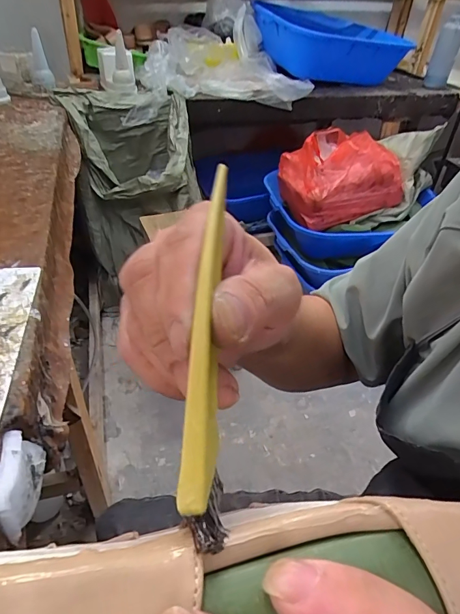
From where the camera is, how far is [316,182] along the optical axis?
1.287 metres

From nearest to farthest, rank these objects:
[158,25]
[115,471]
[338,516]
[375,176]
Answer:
[338,516], [115,471], [375,176], [158,25]

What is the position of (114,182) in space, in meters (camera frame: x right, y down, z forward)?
(-0.379, -0.409, 1.367)

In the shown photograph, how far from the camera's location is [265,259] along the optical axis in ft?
0.630

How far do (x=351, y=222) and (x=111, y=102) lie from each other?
88.2cm

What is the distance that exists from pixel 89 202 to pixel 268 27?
89.8 cm

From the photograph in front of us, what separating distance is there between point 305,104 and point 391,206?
486mm

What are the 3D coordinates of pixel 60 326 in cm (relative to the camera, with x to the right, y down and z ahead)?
(-26.0, 3.1, 64.1)

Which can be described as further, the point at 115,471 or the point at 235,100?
the point at 235,100

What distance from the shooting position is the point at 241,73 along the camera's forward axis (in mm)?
1490

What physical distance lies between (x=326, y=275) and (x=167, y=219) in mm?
561

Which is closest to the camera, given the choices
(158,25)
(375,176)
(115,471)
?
(115,471)

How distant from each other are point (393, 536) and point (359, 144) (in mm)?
1339

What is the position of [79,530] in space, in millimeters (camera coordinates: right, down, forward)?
(-357, 532, 991)

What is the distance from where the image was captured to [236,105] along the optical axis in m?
1.423

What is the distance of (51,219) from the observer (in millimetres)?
748

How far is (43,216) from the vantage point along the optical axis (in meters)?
0.741

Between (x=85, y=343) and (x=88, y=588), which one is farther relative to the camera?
(x=85, y=343)

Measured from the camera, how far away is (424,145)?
1406 mm

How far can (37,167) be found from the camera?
35.36 inches

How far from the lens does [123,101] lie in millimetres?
1372

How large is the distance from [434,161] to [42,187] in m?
1.732

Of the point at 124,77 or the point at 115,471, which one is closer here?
the point at 115,471
